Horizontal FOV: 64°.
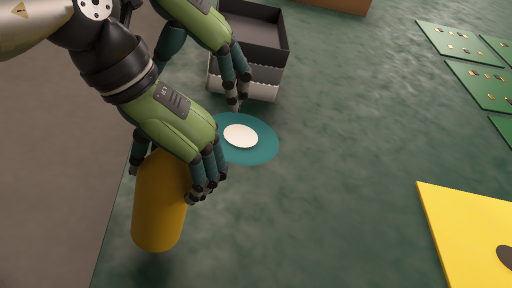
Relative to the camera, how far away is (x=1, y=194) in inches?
58.89

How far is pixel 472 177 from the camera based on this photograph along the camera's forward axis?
2.954ft

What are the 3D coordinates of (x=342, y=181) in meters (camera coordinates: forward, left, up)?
(0.791, -0.167, -0.072)

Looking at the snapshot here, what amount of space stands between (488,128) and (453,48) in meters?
0.46

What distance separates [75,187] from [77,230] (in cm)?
20.6

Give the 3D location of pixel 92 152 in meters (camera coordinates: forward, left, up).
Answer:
(1.750, 0.698, -0.036)

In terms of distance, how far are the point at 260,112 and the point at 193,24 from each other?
452 mm

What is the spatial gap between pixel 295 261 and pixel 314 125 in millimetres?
364

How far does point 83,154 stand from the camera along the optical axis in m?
1.73

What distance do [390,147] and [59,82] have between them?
1.74 m

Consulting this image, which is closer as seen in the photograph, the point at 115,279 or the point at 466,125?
the point at 115,279

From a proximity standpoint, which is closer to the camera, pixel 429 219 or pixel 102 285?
pixel 102 285

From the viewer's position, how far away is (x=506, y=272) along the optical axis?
70.1cm

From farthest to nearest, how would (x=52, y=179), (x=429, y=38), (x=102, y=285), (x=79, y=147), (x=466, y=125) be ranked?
(x=79, y=147), (x=52, y=179), (x=429, y=38), (x=466, y=125), (x=102, y=285)

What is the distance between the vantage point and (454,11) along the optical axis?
180.5cm

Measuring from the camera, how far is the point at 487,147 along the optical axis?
1.01m

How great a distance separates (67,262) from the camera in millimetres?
1361

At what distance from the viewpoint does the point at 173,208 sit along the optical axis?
0.48 m

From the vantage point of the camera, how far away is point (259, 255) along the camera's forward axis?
621mm

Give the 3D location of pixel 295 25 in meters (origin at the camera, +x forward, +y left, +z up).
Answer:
(1.294, -0.125, 0.374)

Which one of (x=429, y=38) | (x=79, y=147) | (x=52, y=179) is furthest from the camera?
(x=79, y=147)

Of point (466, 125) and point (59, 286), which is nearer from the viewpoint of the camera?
point (466, 125)

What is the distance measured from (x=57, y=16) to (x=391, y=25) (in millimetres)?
1388
